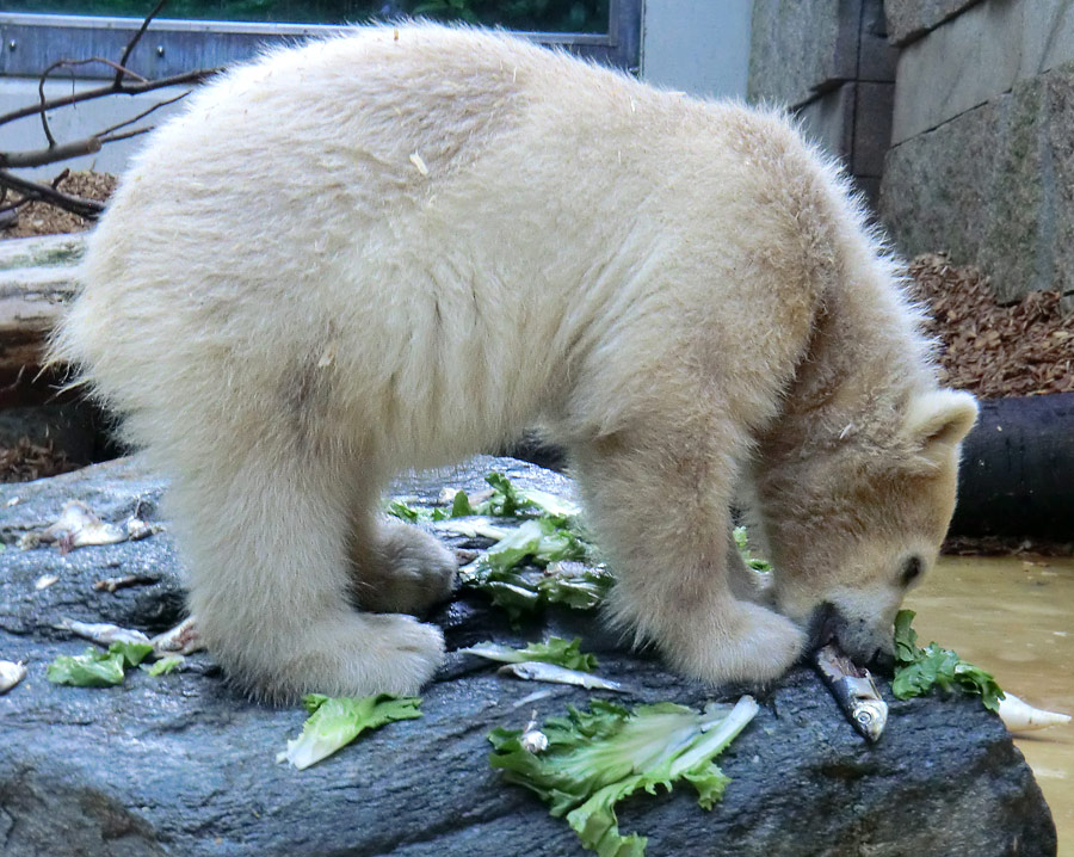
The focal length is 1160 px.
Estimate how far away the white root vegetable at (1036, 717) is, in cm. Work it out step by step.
Endpoints: (1000, 700), (1064, 724)
Physical size ≈ 24.0 cm
Size in the image = √((1064 − 1000)² + (724 − 700)²) = 68 px
Depth = focal length × physical size / size in the image = 1160 × 24.0 / 68 = 409.4 cm
